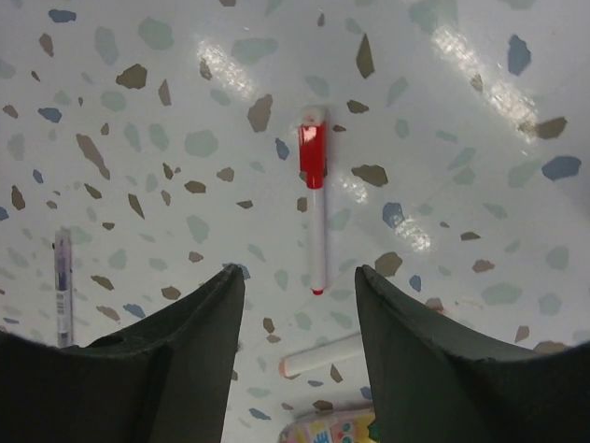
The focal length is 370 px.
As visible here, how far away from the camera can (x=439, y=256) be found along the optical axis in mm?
206

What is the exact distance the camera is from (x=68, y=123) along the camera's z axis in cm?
22.5

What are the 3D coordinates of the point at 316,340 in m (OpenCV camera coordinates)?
(0.015, 0.083, 0.256)

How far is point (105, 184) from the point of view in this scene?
0.783 feet

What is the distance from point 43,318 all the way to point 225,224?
214 millimetres

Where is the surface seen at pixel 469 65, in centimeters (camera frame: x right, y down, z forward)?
(7.7, -6.9, 16.1)

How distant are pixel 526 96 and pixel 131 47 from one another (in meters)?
0.20

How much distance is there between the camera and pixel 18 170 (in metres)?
0.25

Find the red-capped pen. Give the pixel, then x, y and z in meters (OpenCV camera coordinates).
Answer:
[314,197], at (0.011, -0.013, 0.206)

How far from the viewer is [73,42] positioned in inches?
7.91

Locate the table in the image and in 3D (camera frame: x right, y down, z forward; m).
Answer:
[481,118], at (0.087, -0.048, 0.169)

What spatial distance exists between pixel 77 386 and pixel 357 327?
0.21 metres

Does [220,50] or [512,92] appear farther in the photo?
[220,50]

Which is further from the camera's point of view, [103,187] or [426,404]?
[103,187]

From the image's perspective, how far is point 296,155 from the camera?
199 millimetres

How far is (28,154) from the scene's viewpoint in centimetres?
24.2

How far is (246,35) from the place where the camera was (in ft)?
0.58

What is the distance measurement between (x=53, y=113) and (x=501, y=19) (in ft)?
0.80

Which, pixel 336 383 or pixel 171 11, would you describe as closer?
pixel 171 11
